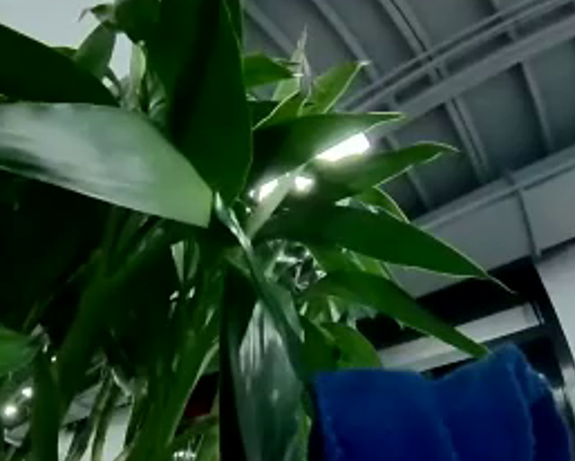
**please estimate depth for pixel 394,97
[cm] Leave out the unit.**
209

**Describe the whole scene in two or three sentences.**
A leafy green plant with long, pointed leaves fills much of the view, seen from below. A blue, fuzzy cloth-like item is at the lower right. Behind them are a grey ribbed ceiling with pipes or beams and some bright lights.

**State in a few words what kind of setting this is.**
Indoors, under a grey ribbed ceiling

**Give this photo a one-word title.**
Foliage

